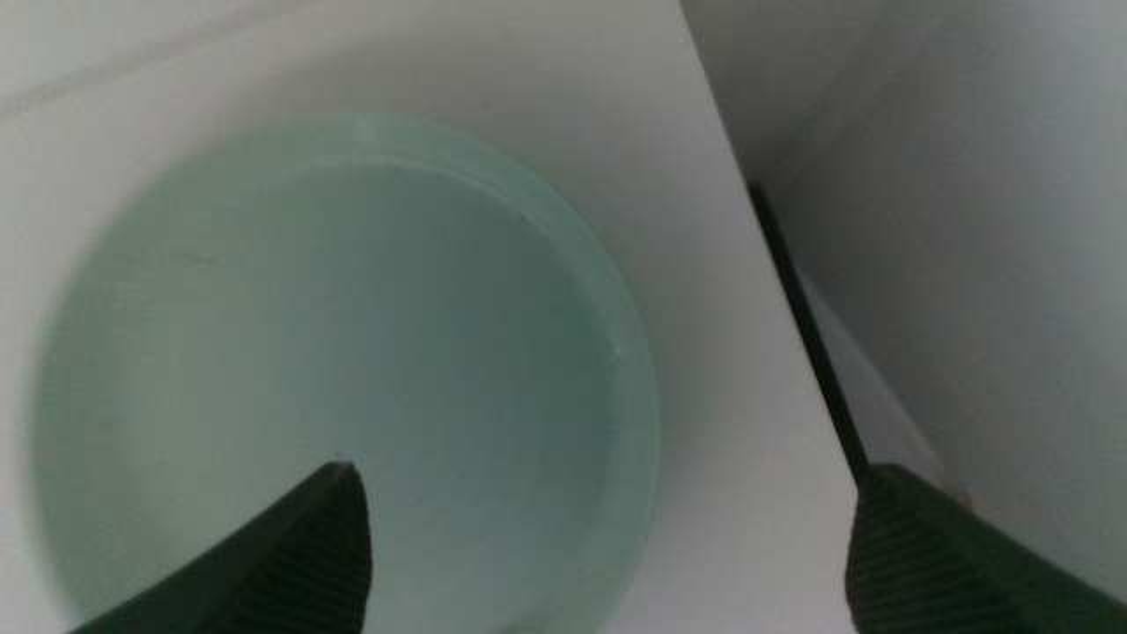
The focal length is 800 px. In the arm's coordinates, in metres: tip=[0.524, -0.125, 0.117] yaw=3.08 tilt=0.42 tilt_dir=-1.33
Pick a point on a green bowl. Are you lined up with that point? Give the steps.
Green bowl: pixel (335, 370)
Where the gripper would land: (639, 439)
Offset right in the picture ≈ -0.094 m
Offset up in the picture ≈ 0.020 m
Picture right, in the arm's axes = (cos(yaw), sin(yaw)) = (cos(3.08), sin(3.08)) = (-0.998, 0.062)
Picture up, in the arm's axes = (-sin(yaw), cos(yaw)) = (-0.062, -0.998)
Move = offset right × picture right + offset up × picture up = -0.094 × (-0.998, 0.062) + 0.020 × (-0.062, -0.998) = (0.093, -0.026) m
Goal = tip + move = (0.524, -0.125) + (0.093, -0.026) = (0.617, -0.151) m
Length of the move = √(0.093² + (-0.026)²) = 0.097 m
Lined up (within 0.02 m)? 0.097 ≥ 0.02, so no
